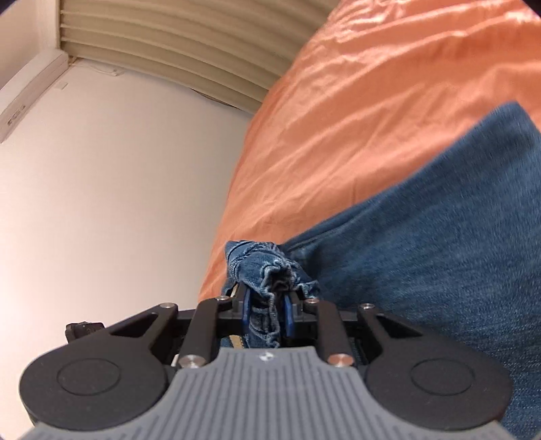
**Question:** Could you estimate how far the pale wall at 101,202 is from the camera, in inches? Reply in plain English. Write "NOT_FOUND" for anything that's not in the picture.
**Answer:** I'd estimate 47.6 inches.

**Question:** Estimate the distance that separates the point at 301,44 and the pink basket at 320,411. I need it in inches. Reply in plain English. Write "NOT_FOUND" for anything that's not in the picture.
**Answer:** NOT_FOUND

